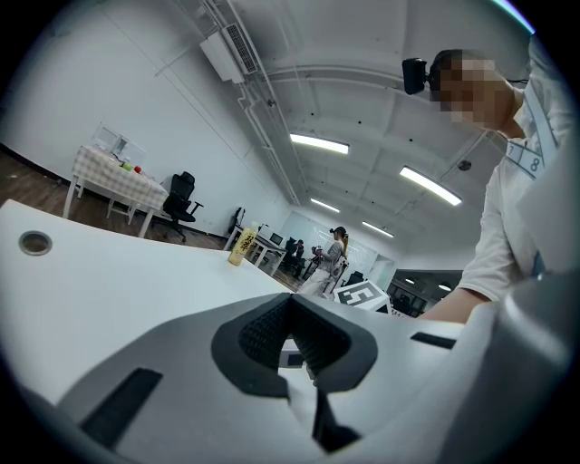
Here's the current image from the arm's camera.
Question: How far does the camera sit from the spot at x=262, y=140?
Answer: The spot at x=262, y=140 sits 9.7 feet from the camera.

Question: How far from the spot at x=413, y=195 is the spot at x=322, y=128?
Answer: A straight line from the spot at x=322, y=128 to the spot at x=413, y=195 would be 9.8 feet long.

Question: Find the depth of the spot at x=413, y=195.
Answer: The depth of the spot at x=413, y=195 is 9.6 feet.

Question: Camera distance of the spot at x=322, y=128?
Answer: The range from the camera to the spot at x=322, y=128 is 9.2 feet.

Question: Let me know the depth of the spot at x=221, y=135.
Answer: The spot at x=221, y=135 lies at roughly 7.9 feet from the camera.

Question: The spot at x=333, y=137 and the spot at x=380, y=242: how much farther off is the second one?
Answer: Relative to the camera, the spot at x=380, y=242 is deeper than the spot at x=333, y=137 by 6.9 feet.

